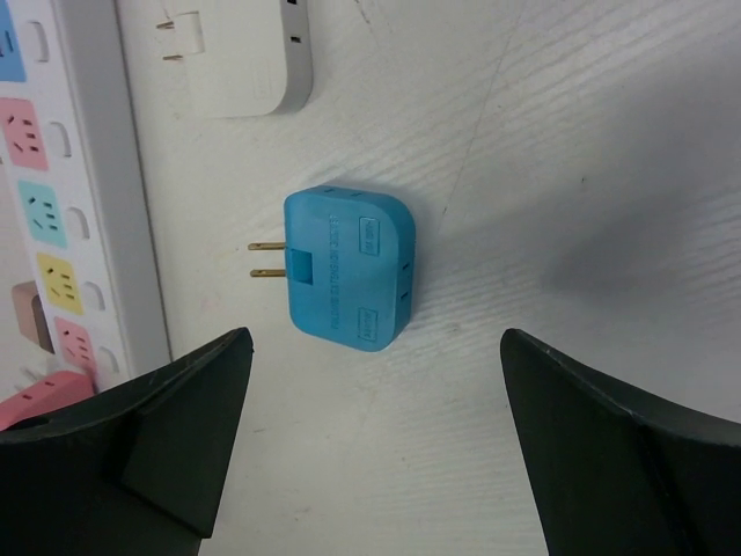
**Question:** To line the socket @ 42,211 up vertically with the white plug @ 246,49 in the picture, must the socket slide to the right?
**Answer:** yes

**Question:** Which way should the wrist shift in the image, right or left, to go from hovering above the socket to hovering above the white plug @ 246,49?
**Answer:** right

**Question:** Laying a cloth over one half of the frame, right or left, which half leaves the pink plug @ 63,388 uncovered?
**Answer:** right

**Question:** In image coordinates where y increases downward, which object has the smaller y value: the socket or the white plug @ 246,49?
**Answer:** the white plug

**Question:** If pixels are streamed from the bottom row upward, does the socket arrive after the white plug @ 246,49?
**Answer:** no

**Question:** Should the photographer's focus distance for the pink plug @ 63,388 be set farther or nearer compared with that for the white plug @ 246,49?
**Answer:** farther

